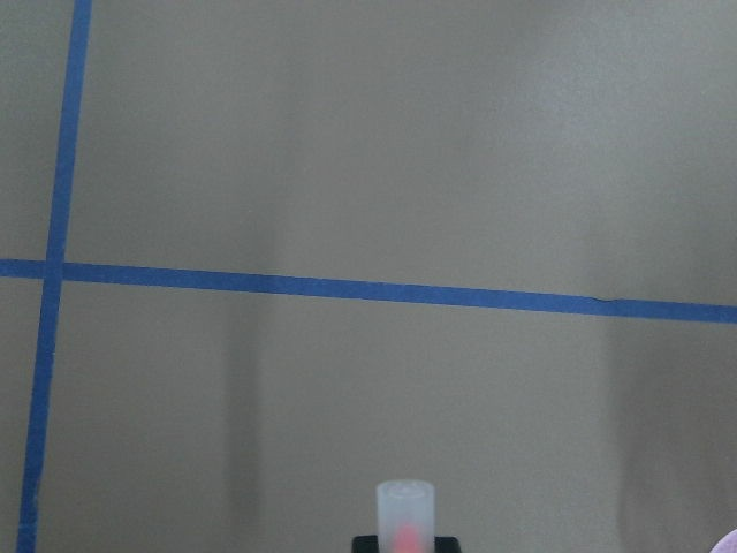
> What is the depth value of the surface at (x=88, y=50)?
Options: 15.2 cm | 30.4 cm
30.4 cm
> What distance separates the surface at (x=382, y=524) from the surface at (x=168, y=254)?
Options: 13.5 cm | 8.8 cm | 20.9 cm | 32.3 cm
20.9 cm
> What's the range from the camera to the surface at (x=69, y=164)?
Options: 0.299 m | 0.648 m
0.299 m
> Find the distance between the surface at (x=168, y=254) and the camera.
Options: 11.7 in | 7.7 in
11.7 in
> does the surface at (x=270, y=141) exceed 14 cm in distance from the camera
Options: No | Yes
Yes
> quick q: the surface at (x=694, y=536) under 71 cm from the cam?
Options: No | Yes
Yes
